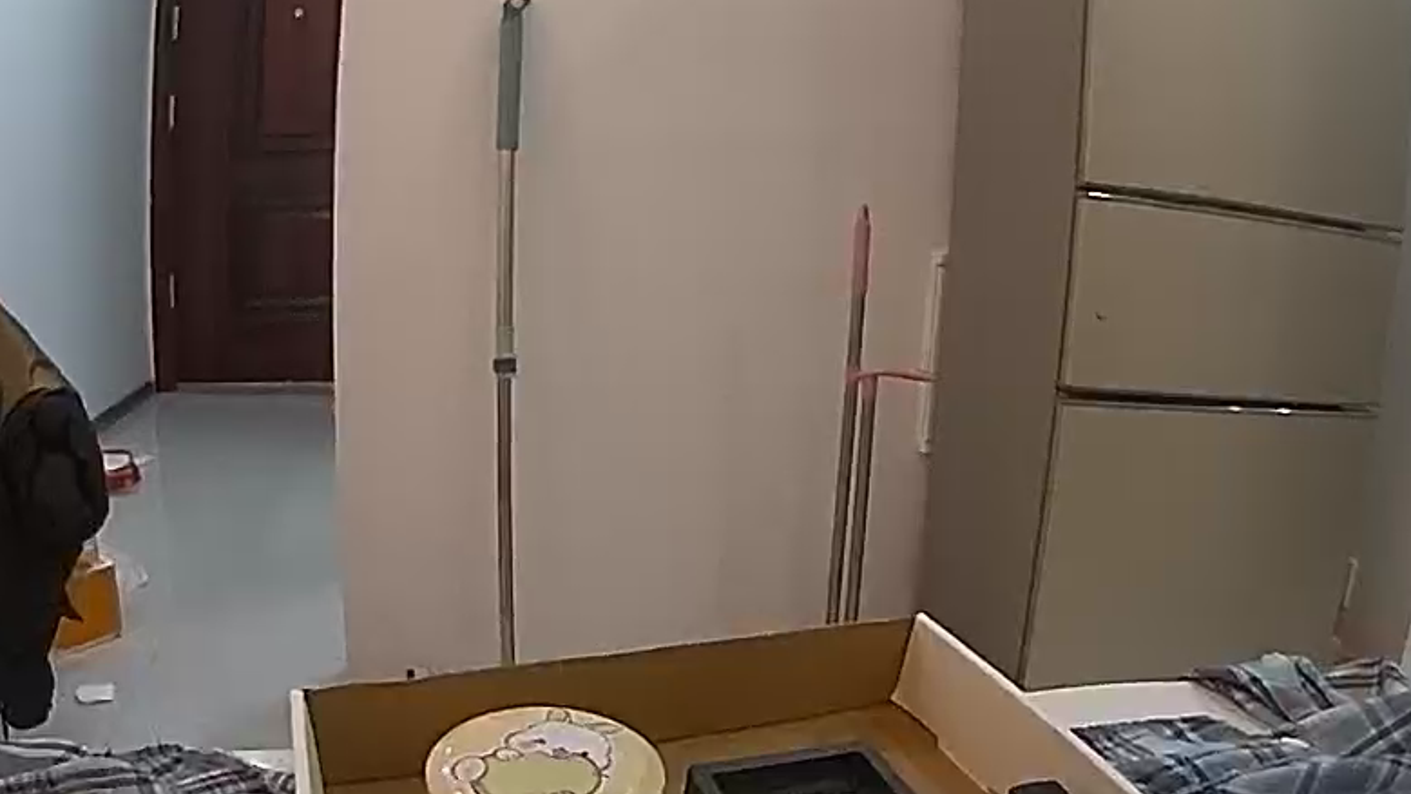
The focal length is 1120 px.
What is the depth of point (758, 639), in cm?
41.2
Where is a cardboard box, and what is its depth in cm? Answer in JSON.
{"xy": [910, 693], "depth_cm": 43.6}
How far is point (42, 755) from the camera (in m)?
0.341
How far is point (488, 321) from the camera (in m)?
1.645
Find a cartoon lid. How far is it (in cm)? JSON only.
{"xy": [538, 774], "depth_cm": 30.4}
